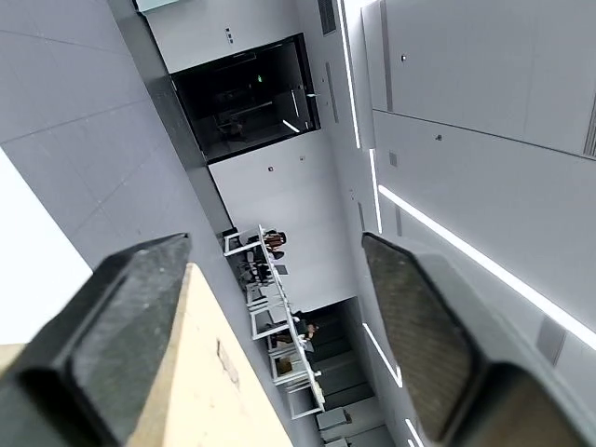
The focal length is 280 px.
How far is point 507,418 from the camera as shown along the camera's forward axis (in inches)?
2.04

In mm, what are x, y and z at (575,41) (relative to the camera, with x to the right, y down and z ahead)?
(1239, -849, 1200)

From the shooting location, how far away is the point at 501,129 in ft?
5.542

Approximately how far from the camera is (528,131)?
60.45 inches

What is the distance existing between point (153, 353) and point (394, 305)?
0.067 meters

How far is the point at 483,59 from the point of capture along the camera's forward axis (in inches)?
65.97

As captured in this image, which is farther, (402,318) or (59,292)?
(59,292)

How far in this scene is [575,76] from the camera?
4.085 feet

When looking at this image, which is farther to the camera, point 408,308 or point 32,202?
point 32,202

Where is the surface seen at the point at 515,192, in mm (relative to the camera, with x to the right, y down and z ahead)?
(1342, -254, 1717)

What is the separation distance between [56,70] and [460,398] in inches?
75.09

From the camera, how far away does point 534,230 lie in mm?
1667

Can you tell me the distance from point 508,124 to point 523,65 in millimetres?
303

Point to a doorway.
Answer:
(246, 98)

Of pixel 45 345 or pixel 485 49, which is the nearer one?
pixel 45 345

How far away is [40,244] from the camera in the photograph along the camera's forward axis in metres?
0.334

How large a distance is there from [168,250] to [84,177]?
1.629 m

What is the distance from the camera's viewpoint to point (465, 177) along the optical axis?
2.087 meters
